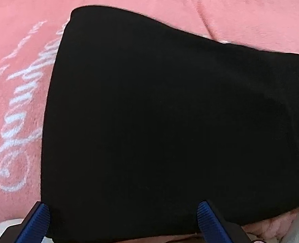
The black pants at pixel x=190, y=130 and the spot at pixel x=91, y=1: which of them is farther from the lens?
Answer: spot at pixel x=91, y=1
Say the depth of the spot at pixel x=248, y=58. Measure in inches.
Answer: 7.1
So how far away from us is the spot at pixel x=238, y=66 in this picture? Measure in inches.
Answer: 6.8
